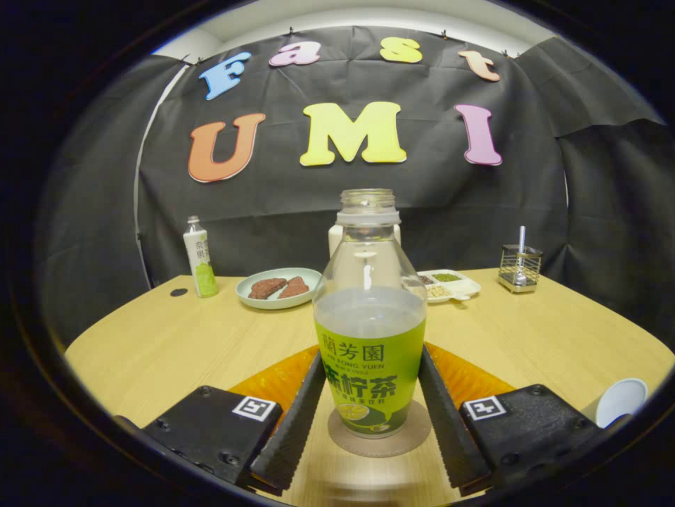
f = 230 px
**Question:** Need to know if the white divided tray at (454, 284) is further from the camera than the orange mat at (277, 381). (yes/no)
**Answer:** Yes

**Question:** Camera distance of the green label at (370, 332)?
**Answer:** Maybe 3.6 inches.

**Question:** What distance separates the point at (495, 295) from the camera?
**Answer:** It's about 14.6 inches away.

